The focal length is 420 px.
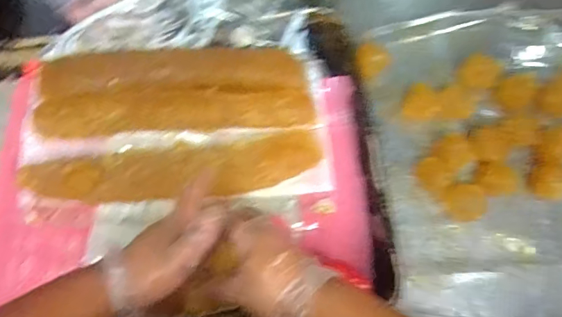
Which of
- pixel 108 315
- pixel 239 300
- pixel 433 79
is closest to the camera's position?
pixel 108 315

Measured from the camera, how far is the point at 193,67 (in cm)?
54.6

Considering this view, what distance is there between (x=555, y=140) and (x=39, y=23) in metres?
0.785

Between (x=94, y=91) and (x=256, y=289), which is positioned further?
(x=94, y=91)

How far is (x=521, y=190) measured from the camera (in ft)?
1.768

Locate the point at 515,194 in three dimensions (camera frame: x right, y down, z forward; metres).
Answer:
(0.302, 0.046, 0.537)

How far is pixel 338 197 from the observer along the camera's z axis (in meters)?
0.527

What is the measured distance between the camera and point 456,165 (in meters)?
0.530

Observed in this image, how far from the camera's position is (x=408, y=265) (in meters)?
0.520

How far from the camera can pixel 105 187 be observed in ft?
1.685

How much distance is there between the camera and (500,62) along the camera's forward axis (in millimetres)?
599

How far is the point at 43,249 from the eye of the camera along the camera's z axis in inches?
20.56

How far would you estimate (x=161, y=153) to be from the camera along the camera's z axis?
51.9 centimetres

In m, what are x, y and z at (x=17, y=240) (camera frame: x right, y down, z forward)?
(-0.332, 0.104, 0.525)

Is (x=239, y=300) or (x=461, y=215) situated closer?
(x=239, y=300)

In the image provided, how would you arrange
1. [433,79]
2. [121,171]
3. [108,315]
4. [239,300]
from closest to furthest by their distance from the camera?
[108,315]
[239,300]
[121,171]
[433,79]

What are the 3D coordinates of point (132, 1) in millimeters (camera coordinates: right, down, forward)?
(-180, -191, 505)

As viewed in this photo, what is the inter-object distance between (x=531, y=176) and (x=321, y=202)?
0.280 meters

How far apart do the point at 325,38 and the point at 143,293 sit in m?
0.390

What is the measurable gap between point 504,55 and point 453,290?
34.5 centimetres

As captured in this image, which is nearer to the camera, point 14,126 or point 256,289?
point 256,289

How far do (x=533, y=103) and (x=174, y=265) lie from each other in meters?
0.506

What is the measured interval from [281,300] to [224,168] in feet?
0.636
